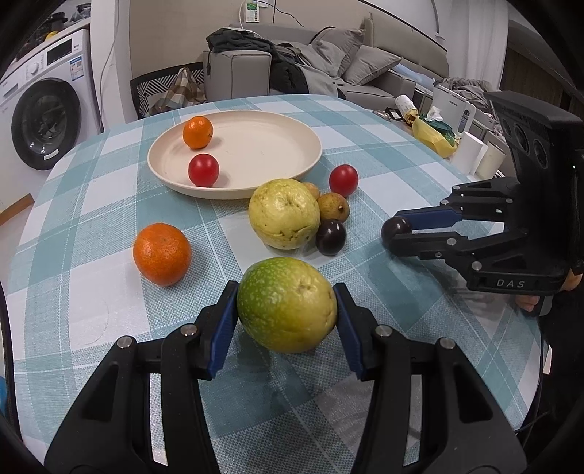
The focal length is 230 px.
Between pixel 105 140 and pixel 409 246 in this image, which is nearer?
pixel 409 246

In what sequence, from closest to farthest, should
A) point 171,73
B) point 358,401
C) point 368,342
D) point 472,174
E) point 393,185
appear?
1. point 368,342
2. point 358,401
3. point 393,185
4. point 472,174
5. point 171,73

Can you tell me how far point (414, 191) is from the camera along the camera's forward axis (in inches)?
9.75

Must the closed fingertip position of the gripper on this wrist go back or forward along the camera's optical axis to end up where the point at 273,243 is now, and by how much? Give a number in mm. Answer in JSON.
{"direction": "forward", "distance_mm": 19}

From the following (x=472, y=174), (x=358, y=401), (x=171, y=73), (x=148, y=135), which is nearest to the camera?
(x=358, y=401)

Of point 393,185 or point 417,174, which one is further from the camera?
point 417,174

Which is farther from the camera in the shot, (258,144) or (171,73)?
(171,73)

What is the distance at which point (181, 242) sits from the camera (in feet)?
0.432

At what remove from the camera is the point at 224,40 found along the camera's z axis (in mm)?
735

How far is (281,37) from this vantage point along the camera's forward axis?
46.95 inches

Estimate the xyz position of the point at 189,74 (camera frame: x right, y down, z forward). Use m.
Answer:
(-0.649, -1.040, 1.151)

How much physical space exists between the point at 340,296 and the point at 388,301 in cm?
6.7

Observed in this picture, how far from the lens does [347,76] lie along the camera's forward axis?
1207mm

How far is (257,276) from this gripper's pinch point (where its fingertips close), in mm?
36

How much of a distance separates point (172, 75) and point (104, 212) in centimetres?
150.8

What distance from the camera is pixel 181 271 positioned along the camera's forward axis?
0.128 meters

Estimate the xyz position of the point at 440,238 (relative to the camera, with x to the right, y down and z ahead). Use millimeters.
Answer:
(107, 7, 128)

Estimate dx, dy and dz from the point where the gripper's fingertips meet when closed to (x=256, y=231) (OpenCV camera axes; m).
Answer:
(-0.019, -0.033, 0.019)

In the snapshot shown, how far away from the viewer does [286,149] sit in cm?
26.8

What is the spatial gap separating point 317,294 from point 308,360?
54 mm

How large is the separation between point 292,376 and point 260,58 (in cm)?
103.4

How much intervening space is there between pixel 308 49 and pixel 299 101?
100.0 centimetres

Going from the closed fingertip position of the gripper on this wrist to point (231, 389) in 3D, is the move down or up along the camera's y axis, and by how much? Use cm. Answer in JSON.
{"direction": "down", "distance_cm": 5.5}

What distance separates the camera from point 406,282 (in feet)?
0.516

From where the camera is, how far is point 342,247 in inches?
6.48

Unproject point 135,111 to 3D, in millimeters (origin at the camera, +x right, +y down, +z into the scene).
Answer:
(-1007, -788, 1103)

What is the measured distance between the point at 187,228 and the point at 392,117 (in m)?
0.898
